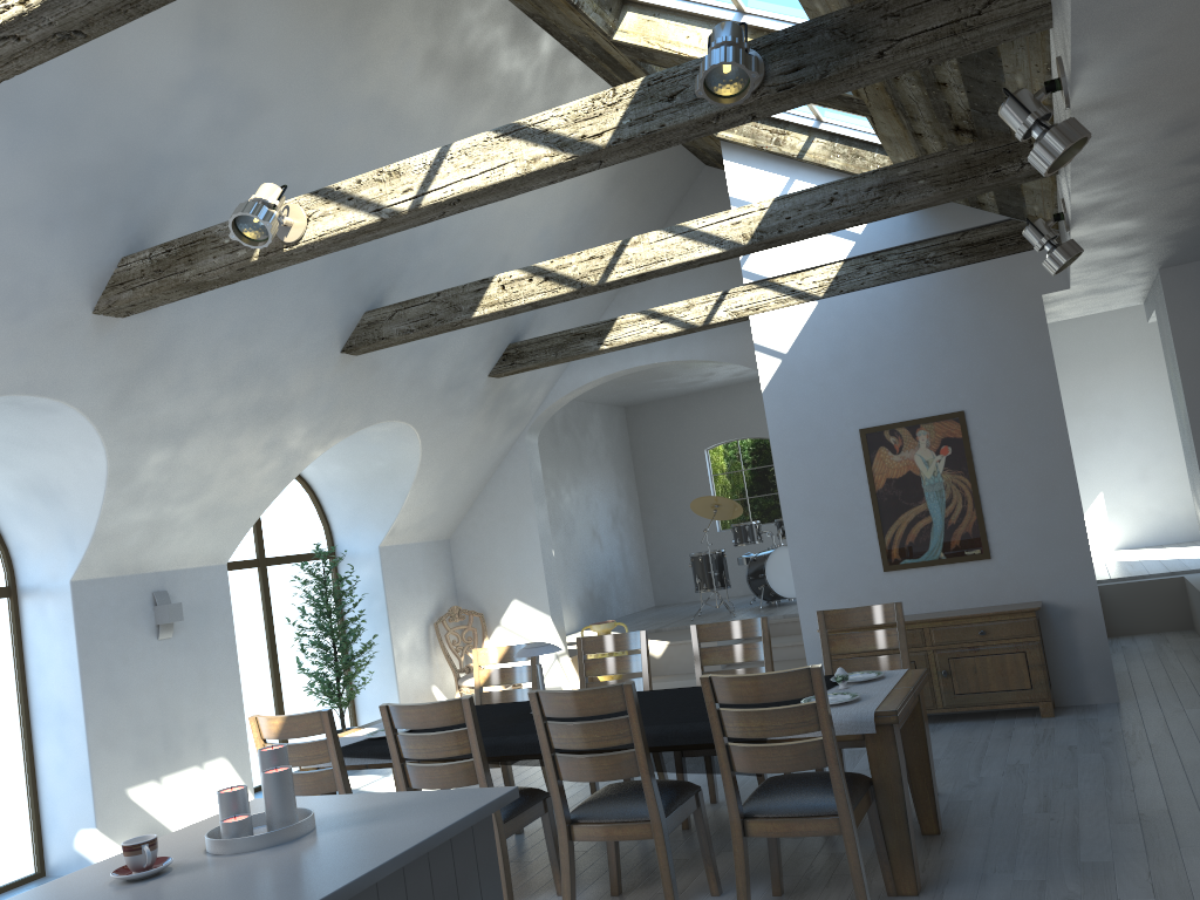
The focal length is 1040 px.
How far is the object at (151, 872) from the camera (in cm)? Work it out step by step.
Edges: (111, 876), (172, 861)
Real span ≈ 16.6 cm
Apparent span = √((172 - 111)² + (876 - 861)²) = 63 px
Depth = focal length × real span / apparent span = 1040 × 16.6 / 63 = 274.0 cm
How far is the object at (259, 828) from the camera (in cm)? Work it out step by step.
Edges: (205, 844), (314, 817)
Real span ≈ 31.9 cm
Apparent span = √((314 - 205)² + (844 - 817)²) = 112 px
Depth = focal length × real span / apparent span = 1040 × 31.9 / 112 = 296.2 cm
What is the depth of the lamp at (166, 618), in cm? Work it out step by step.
Edges: (162, 590), (170, 638)
Real span ≈ 33.3 cm
Apparent span = √((170 - 162)² + (638 - 590)²) = 49 px
Depth = focal length × real span / apparent span = 1040 × 33.3 / 49 = 706.8 cm
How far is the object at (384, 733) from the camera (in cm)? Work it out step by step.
Edges: (367, 733), (406, 732)
Real span ≈ 19.7 cm
Apparent span = √((406 - 367)² + (733 - 732)²) = 39 px
Depth = focal length × real span / apparent span = 1040 × 19.7 / 39 = 525.3 cm
